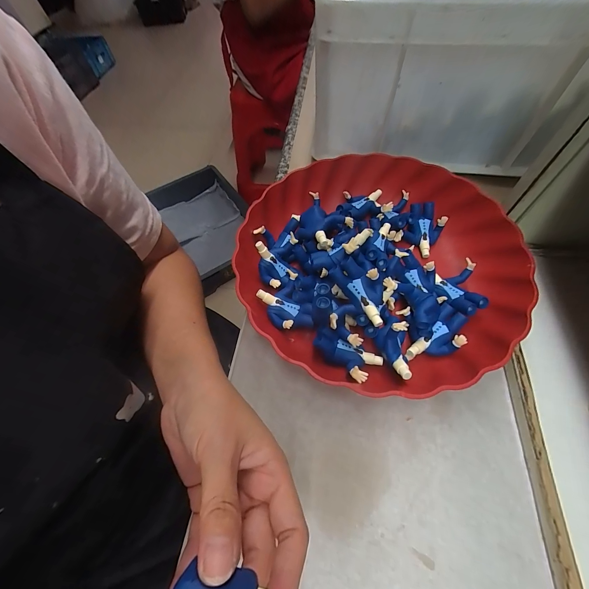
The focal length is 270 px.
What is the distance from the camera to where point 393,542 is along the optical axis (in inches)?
7.00

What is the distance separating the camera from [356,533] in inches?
7.11

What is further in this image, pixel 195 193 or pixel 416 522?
pixel 195 193

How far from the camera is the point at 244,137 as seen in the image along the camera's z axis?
1.122 meters

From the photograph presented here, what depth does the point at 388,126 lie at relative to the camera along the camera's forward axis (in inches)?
12.00

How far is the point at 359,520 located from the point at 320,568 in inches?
1.43

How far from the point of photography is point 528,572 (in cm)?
16.7

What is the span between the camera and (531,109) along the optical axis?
0.853 feet

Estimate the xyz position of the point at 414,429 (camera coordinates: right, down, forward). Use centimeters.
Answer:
(9.1, 10.3, 20.7)

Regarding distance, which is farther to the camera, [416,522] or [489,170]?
[489,170]

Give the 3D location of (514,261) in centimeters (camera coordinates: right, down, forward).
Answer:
(18.7, -2.8, 23.1)

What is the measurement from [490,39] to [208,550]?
15.47 inches

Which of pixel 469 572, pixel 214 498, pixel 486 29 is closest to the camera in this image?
pixel 214 498

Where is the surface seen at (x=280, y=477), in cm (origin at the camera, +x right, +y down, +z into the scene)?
(-0.8, 10.4, 15.5)

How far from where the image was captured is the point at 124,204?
22.0 centimetres

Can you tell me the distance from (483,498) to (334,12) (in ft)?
1.286

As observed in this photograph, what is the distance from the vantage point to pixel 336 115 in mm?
311

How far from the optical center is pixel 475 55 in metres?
0.235

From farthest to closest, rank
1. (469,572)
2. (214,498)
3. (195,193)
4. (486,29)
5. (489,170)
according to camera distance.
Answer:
1. (195,193)
2. (489,170)
3. (486,29)
4. (469,572)
5. (214,498)

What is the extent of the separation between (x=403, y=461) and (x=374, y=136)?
334 mm

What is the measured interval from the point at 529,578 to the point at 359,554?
10.2 centimetres

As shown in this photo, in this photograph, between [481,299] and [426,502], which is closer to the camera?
[426,502]

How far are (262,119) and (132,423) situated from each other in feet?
3.609
